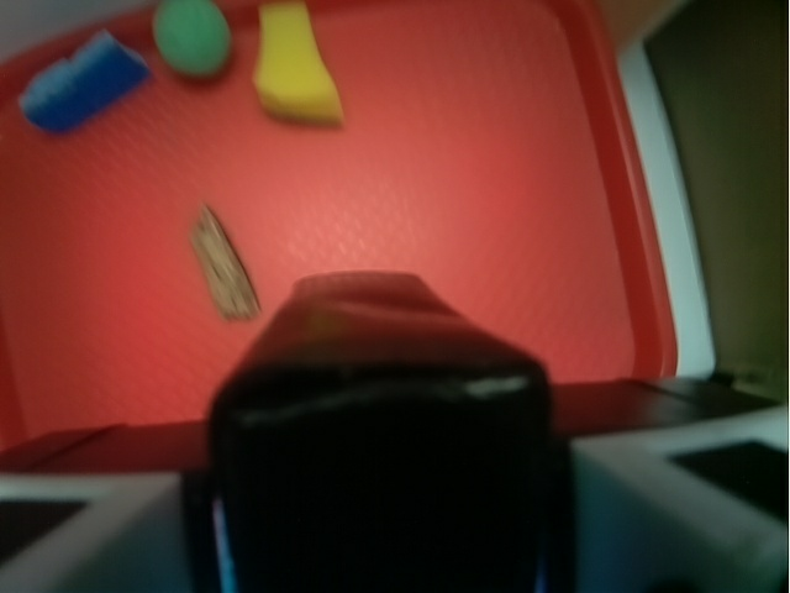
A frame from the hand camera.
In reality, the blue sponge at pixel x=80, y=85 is 32 millimeters wide.
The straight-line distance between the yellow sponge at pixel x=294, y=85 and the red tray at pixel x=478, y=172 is 113 millimeters.
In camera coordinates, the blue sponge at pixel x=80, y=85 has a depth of 211 millimeters.
